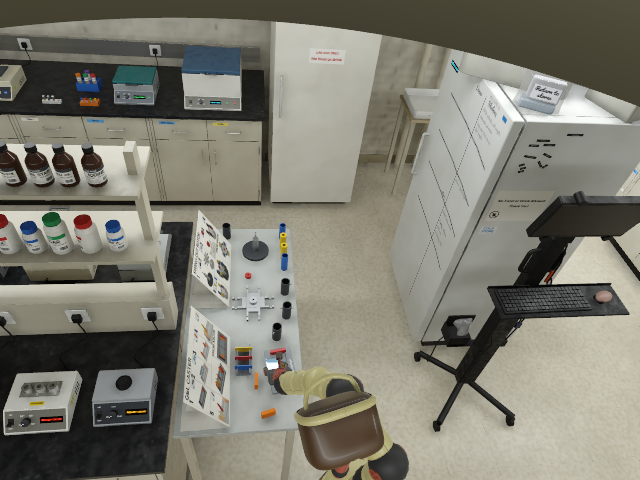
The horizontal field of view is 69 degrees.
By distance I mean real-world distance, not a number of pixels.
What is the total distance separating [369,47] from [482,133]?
1.274 meters

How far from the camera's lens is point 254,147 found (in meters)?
3.553

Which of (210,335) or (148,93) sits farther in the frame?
(148,93)

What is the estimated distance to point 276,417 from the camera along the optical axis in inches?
75.37

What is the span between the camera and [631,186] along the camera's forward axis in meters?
3.879

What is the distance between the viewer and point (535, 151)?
2040 mm

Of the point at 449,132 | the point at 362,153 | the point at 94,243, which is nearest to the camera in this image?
the point at 94,243

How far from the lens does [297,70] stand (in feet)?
10.297

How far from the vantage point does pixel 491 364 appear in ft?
10.447

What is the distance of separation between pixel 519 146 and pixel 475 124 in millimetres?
294

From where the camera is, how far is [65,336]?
6.555 feet

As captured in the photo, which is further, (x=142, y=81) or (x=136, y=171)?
(x=142, y=81)

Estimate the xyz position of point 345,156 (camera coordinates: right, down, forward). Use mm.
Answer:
(205, -670, 3704)

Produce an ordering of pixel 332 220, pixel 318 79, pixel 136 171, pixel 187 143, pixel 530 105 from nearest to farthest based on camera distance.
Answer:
pixel 136 171, pixel 530 105, pixel 318 79, pixel 187 143, pixel 332 220

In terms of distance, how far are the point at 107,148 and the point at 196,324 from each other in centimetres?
78.2

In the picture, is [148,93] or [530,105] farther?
[148,93]

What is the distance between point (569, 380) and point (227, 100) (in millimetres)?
3095

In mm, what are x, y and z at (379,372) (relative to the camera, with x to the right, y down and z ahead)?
(394, 878, 3058)

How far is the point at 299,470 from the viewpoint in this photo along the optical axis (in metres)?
2.588

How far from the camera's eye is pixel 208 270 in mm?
2204

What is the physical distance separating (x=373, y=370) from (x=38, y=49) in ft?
11.300

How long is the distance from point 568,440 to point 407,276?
1406mm

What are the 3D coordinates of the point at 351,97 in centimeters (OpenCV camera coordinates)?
(22.7, -102.8, 332.9)
